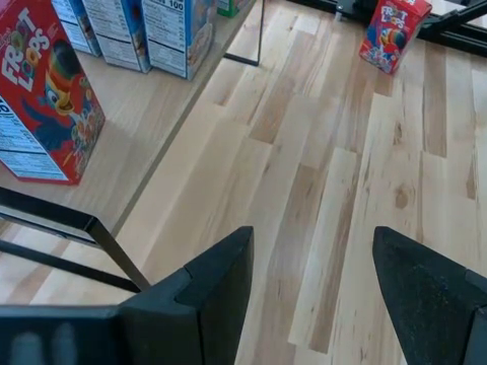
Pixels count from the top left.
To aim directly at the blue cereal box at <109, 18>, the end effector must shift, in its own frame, up.
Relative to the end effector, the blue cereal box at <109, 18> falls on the left.
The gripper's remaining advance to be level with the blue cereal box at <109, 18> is 20.8 centimeters.
